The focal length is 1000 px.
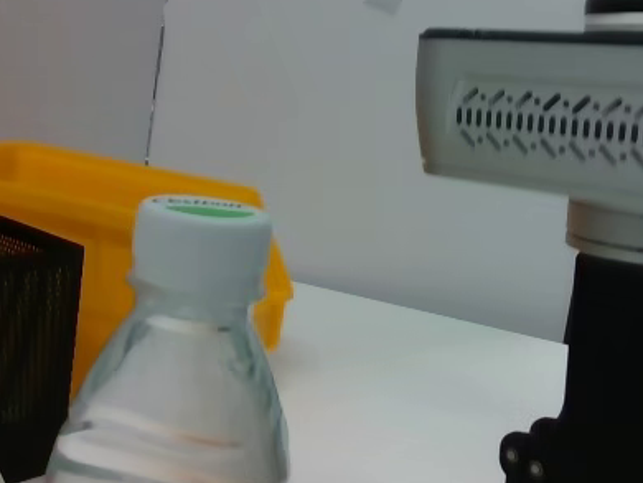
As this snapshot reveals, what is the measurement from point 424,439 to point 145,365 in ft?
1.249

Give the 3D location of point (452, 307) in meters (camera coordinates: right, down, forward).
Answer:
(0.116, 0.058, 0.891)

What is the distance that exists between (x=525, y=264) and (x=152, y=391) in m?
0.680

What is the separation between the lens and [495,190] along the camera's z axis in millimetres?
865

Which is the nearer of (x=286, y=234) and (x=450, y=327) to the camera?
(x=450, y=327)

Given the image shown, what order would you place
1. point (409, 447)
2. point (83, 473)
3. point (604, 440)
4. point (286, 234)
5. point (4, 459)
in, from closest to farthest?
1. point (83, 473)
2. point (604, 440)
3. point (4, 459)
4. point (409, 447)
5. point (286, 234)

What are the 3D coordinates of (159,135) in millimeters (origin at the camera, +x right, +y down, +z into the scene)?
(-149, -97, 918)

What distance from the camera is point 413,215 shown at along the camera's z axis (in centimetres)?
88.4

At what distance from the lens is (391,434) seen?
58.6 centimetres

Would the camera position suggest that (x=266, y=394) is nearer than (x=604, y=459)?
Yes

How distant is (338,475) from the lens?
524mm

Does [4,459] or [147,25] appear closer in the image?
[4,459]

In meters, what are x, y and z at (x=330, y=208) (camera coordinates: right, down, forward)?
(0.008, -0.030, 0.899)

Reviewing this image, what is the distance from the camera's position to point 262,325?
59.9cm

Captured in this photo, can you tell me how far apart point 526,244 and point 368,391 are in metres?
0.281

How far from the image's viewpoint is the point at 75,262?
0.458 metres

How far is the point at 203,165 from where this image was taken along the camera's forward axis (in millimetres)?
915

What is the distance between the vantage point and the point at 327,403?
0.619m

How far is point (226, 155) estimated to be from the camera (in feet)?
2.984

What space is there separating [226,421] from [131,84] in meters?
0.681

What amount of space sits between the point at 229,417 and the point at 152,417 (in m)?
0.017

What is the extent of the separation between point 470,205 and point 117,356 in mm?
663

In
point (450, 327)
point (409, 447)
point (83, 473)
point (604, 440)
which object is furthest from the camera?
point (450, 327)
